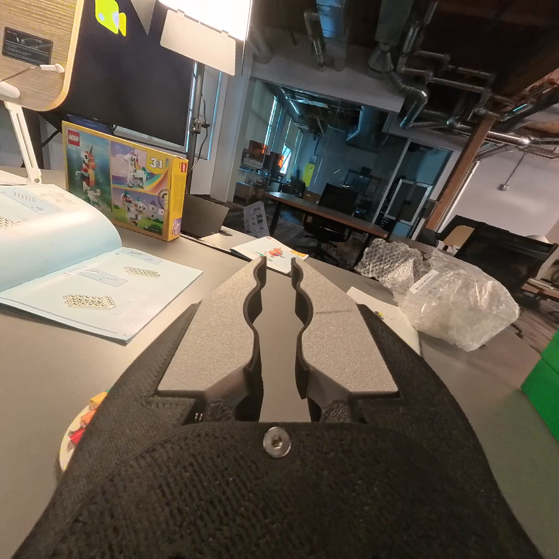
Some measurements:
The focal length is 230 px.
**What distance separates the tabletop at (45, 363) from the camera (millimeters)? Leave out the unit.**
166

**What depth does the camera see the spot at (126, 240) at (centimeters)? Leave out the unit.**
37.9

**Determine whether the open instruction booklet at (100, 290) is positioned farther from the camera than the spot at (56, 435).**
yes

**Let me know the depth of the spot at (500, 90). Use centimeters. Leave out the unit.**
344.3

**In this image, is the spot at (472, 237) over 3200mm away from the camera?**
no

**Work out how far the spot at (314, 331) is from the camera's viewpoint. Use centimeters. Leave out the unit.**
8.3

